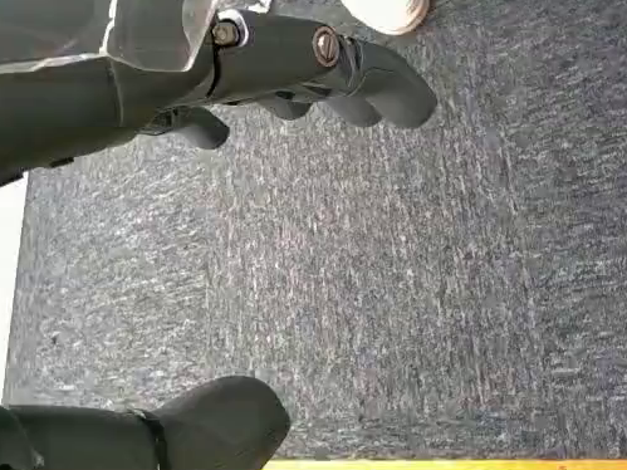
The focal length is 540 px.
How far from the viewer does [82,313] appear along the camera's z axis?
1.010m

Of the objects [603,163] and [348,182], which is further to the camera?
[348,182]

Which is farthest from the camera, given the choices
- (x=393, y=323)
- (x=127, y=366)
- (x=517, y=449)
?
(x=127, y=366)

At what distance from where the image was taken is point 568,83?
1.994ft

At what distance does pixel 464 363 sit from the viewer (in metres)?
0.599

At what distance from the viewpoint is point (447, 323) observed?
0.620 meters

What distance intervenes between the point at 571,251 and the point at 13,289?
1127mm

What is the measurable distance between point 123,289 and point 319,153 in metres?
0.448

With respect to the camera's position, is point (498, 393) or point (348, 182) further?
point (348, 182)

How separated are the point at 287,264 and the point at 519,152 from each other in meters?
0.337

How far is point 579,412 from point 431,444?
0.159 m

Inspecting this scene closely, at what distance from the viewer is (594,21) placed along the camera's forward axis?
60.8 centimetres

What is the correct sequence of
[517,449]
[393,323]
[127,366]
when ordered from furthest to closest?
[127,366] → [393,323] → [517,449]

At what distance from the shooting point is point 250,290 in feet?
2.606

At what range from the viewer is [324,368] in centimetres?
69.5

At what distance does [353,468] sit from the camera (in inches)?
25.28

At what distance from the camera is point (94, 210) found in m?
1.065

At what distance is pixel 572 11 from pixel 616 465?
485 millimetres

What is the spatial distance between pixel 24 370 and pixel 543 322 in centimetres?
100.5

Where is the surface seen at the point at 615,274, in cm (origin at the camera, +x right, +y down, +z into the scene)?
(29.6, 3.9, 53.7)

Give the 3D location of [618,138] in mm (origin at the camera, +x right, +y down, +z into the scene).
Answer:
(314, -99, 565)

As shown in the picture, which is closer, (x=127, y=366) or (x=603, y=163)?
(x=603, y=163)

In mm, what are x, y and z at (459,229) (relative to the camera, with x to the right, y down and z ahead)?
(170, -6, 638)
